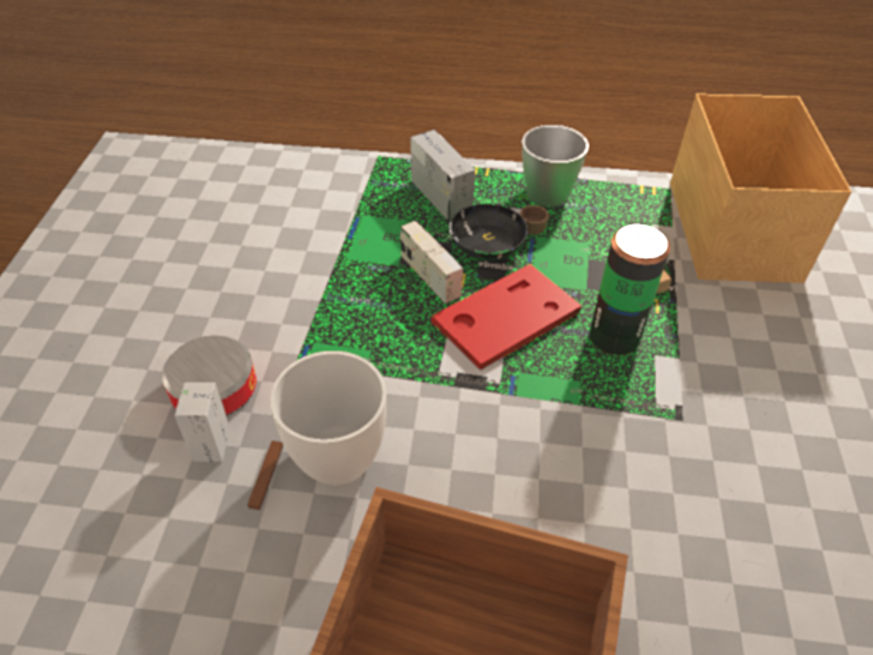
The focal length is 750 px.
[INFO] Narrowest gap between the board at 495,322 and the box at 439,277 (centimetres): 1.2 cm
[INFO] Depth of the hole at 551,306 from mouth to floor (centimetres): 0.5 cm
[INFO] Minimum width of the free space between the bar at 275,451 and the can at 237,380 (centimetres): 5.2 cm
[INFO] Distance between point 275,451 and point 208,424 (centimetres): 7.2 cm
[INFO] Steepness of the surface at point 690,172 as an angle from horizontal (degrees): 90°
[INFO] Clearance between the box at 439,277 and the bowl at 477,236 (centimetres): 2.9 cm
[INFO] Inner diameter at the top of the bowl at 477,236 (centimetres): 8.8 cm
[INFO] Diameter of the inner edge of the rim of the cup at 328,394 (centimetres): 9.0 cm
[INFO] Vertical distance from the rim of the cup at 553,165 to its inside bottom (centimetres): 6.7 cm
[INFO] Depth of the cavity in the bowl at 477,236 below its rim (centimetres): 2.1 cm
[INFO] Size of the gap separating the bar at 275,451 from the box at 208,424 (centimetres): 3.9 cm
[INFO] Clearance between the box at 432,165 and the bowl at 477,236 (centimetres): 1.4 cm
